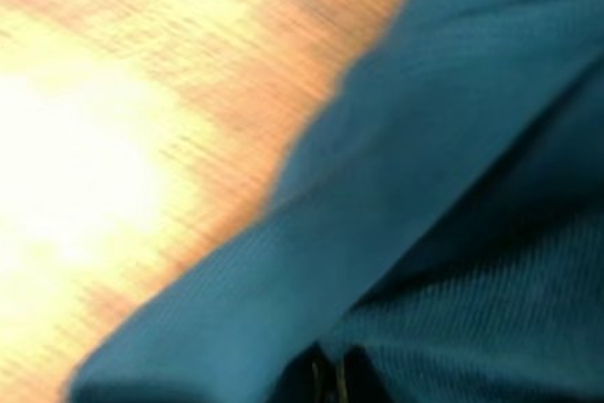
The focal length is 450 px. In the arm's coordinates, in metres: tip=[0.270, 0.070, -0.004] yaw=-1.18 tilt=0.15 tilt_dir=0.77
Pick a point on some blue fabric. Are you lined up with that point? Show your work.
Blue fabric: at (513, 233)
Going straight down, the gripper lands at: (333, 331)
Offset right in the picture: about 0.039 m
Offset up in the picture: about 0.024 m
Picture right, in the arm's axes = (cos(yaw), sin(yaw)) = (cos(-1.18), sin(-1.18)) = (0.381, -0.925)
Picture up, in the arm's axes = (-sin(yaw), cos(yaw)) = (0.925, 0.381)
Move = offset right * picture right + offset up * picture up = 0.039 * (0.381, -0.925) + 0.024 * (0.925, 0.381) = (0.037, -0.027) m
Goal = tip + move = (0.270, 0.070) + (0.037, -0.027) = (0.307, 0.043) m
Distance to move = sqrt(0.037^2 + (-0.027)^2) = 0.046 m
Lined up (within 0.02 m)? 0.046 >= 0.02, so no
